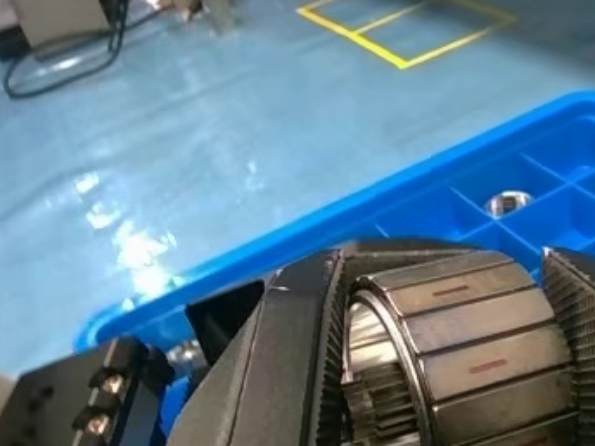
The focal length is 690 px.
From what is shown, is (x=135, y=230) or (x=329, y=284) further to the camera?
(x=135, y=230)

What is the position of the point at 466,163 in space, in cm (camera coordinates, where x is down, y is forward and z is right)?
(-3.8, 42.9, 10.9)

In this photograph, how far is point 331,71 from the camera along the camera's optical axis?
31.53 inches

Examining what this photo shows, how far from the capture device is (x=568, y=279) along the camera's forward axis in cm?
8.4

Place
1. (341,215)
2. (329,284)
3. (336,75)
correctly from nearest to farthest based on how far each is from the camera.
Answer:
(329,284)
(341,215)
(336,75)

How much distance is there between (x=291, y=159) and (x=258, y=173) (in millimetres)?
33

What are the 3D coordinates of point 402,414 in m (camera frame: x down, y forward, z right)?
(0.024, 0.085, 0.013)

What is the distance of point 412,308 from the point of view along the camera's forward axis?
8.5 centimetres

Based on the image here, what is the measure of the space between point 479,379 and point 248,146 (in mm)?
622

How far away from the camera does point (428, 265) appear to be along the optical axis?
0.093 m

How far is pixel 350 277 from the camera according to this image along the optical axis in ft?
0.312

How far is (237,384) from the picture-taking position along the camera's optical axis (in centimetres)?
6.9

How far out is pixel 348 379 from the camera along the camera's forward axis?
3.48 inches

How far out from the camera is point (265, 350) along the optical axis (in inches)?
2.84

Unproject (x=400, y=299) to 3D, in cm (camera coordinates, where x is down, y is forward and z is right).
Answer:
(1.0, 8.6, 1.3)

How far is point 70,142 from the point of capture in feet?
2.756

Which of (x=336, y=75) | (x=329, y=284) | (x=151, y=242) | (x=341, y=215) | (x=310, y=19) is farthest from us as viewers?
(x=310, y=19)

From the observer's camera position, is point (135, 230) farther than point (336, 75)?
No

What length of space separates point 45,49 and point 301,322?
3.679 ft

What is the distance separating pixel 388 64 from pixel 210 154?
23.1 centimetres

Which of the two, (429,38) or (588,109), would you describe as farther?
(429,38)

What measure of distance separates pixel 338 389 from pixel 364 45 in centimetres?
80.5

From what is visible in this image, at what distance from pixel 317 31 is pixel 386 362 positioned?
881 mm
